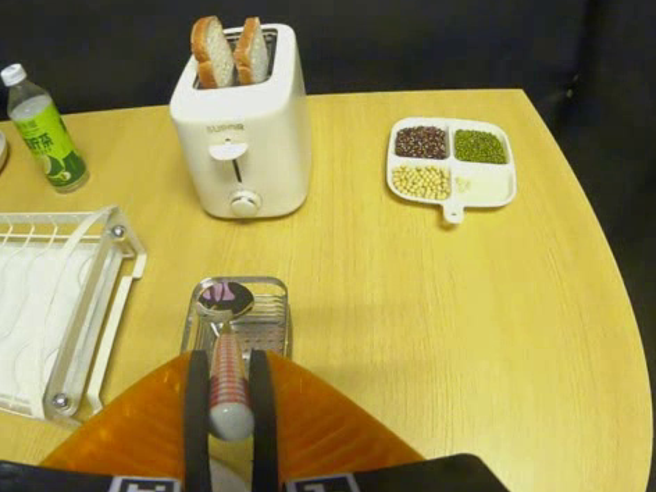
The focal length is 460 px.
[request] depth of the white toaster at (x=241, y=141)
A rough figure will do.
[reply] 398 mm from the camera.
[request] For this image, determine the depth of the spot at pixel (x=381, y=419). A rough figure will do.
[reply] It's roughly 343 mm from the lens.
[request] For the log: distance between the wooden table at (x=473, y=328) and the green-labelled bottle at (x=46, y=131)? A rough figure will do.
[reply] They're about 531 mm apart.
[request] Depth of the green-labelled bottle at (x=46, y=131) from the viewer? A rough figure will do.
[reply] Depth: 457 mm.
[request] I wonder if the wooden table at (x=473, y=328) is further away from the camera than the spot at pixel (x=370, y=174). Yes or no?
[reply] no
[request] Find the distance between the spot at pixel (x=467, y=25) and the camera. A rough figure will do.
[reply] The spot at pixel (x=467, y=25) sits about 662 mm away.
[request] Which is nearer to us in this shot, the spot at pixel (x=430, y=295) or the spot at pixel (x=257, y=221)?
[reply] The spot at pixel (x=430, y=295) is closer.
